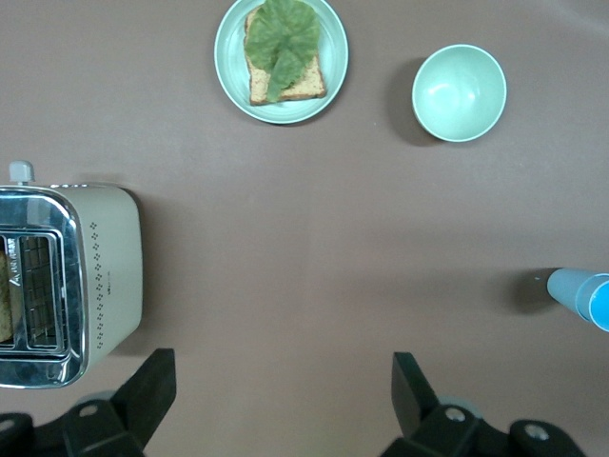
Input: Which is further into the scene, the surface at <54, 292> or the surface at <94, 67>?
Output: surface at <94, 67>
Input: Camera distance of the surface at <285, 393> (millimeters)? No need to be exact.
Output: 646
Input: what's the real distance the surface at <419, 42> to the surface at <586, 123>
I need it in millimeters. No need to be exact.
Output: 299
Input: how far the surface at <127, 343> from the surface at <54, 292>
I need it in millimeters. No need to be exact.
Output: 222
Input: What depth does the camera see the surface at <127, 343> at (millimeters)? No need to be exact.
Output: 633
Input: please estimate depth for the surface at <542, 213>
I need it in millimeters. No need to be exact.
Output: 604
